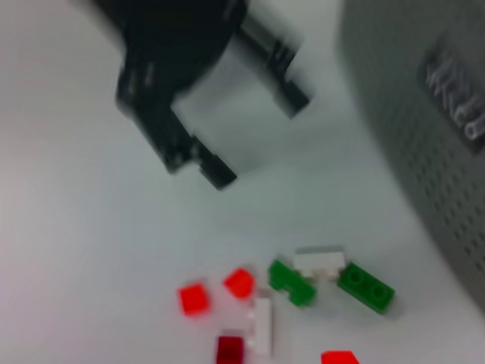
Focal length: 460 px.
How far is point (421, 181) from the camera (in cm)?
28.1
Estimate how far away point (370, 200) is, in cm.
32.4
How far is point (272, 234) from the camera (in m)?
0.318
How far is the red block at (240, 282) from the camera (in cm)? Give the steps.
Real size ≈ 1.9 cm
Edges: (231, 273), (251, 294)
Size in pixels = √((251 − 231)² + (294 − 273)²) = 29 px
Depth = focal length × real size / size in pixels = 460 × 1.9 / 29 = 30.1 cm
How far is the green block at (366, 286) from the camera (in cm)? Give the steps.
Real size ≈ 1.8 cm
Edges: (358, 299), (373, 276)
Size in pixels = √((373 − 358)² + (299 − 276)²) = 27 px
Depth = focal length × real size / size in pixels = 460 × 1.8 / 27 = 30.7 cm
